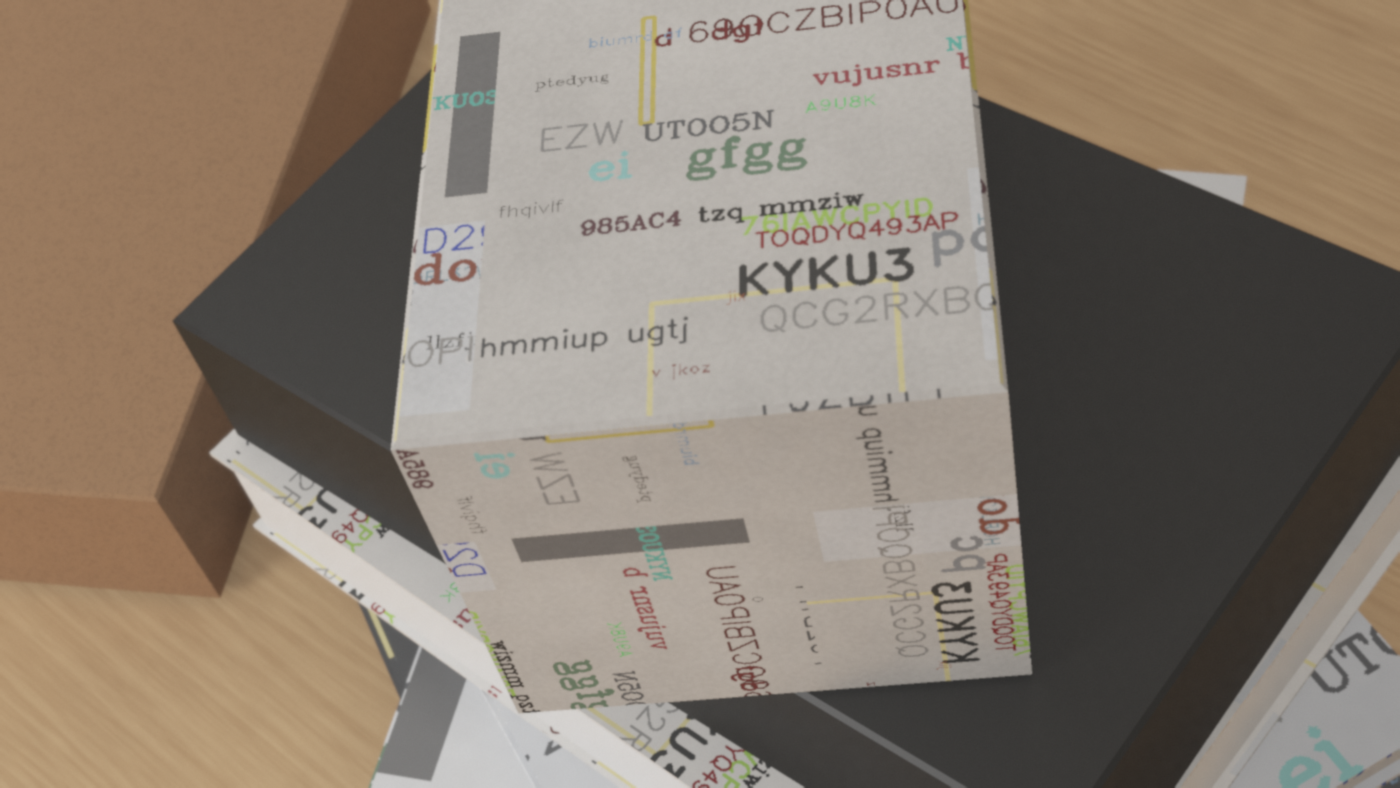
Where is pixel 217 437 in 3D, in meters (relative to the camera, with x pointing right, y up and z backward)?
(-0.106, -0.010, -0.475)

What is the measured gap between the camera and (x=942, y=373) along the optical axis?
0.825 feet

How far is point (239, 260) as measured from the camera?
0.375 metres

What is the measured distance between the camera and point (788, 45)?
0.288 metres

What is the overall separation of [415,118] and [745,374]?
0.498 ft

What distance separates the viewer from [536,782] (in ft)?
1.234

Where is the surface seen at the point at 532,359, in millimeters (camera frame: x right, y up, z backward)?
(-20, 4, -263)

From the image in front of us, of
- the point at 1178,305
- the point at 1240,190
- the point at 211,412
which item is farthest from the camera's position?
the point at 211,412

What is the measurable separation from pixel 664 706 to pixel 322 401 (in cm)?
7.4

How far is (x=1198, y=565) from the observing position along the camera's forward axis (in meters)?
0.309

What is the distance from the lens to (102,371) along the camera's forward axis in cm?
47.3

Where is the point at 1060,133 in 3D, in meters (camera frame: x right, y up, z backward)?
(0.060, 0.043, -0.362)

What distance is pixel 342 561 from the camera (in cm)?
39.6

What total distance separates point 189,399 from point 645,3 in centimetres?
20.3

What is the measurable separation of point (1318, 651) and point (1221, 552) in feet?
0.214

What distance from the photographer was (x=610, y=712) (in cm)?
35.1

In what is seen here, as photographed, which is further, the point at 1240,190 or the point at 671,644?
the point at 1240,190

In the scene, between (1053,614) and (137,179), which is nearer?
(1053,614)

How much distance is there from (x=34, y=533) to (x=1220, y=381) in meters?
0.268

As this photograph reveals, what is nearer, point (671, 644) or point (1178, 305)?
point (671, 644)

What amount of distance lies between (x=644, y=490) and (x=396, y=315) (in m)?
0.108

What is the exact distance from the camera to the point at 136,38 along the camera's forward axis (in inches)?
21.12

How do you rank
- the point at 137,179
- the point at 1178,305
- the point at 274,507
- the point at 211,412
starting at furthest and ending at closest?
1. the point at 137,179
2. the point at 211,412
3. the point at 274,507
4. the point at 1178,305
